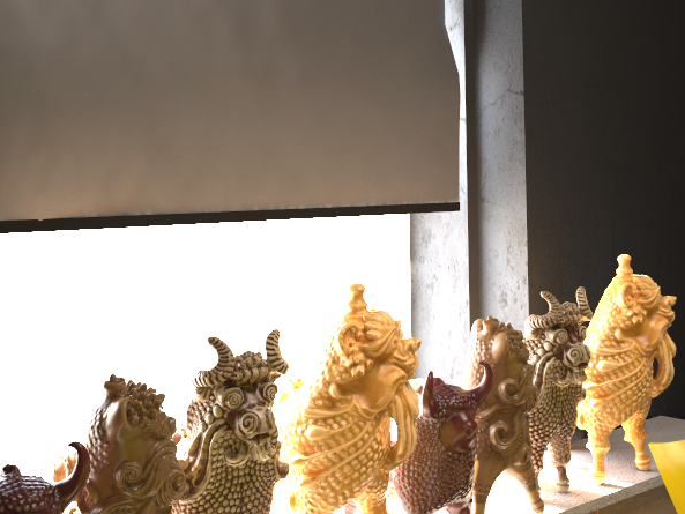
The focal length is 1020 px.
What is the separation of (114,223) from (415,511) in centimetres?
102

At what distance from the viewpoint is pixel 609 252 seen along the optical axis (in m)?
3.67

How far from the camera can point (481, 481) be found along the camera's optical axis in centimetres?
267

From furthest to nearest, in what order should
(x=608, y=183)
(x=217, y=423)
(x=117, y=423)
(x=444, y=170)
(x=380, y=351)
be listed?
(x=608, y=183)
(x=444, y=170)
(x=380, y=351)
(x=217, y=423)
(x=117, y=423)

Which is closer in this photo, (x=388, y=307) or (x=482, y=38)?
(x=482, y=38)

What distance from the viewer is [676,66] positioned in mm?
3932

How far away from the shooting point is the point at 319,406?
2282 mm

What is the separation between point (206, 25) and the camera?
2759mm

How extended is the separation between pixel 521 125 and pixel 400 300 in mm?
786

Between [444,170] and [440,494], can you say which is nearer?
[440,494]

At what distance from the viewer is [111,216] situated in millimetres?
2617

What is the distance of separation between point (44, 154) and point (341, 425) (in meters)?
0.96

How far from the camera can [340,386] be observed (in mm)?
2280

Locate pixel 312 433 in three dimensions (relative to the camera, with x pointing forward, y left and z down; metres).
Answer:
(2.27, 0.06, 0.37)

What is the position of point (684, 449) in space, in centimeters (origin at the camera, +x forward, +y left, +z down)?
(252, -82, 45)

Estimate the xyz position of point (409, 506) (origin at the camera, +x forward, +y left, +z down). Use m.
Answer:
(2.53, -0.16, 0.58)

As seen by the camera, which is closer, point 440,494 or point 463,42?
point 440,494

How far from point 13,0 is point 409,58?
1345 mm

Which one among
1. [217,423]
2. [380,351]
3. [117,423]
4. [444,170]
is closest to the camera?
[117,423]

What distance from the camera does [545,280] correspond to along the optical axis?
135 inches

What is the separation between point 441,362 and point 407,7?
1.23 metres

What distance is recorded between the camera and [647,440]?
11.5 ft

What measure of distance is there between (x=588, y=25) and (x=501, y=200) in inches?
28.4
